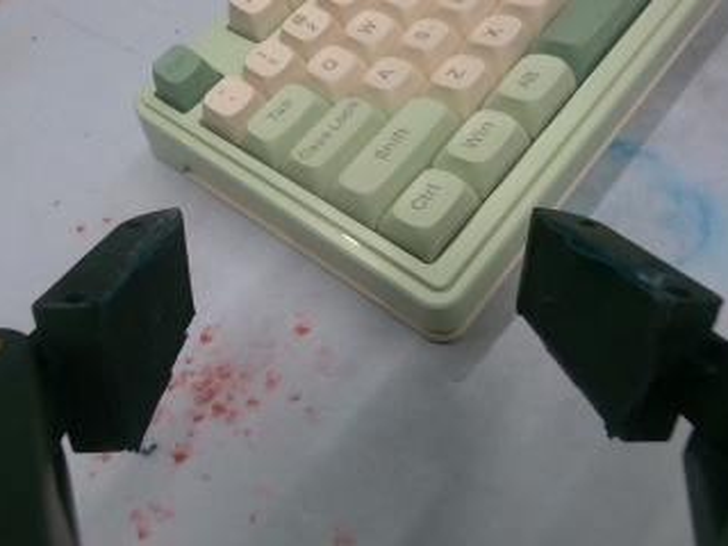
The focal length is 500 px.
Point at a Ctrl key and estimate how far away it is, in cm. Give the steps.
Position in the image: (435, 208)
Edges: (401, 247), (458, 179)
Size in the image = √((458 - 401)² + (247 - 179)²) = 89 px
Real size ≈ 2.2 cm
Distance from the camera = focal length · real size / size in the image = 500 · 2.2 / 89 = 12.4 cm
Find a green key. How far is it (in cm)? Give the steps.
Position in the image: (183, 73)
Edges: (161, 99), (199, 57)
Size in the image = √((199 - 161)² + (99 - 57)²) = 57 px
Real size ≈ 2.0 cm
Distance from the camera = focal length · real size / size in the image = 500 · 2.0 / 57 = 17.5 cm
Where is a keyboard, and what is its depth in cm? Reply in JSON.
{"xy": [385, 121], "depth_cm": 14.6}
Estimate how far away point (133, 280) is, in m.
0.081
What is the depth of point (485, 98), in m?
0.142
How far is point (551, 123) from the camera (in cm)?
13.5
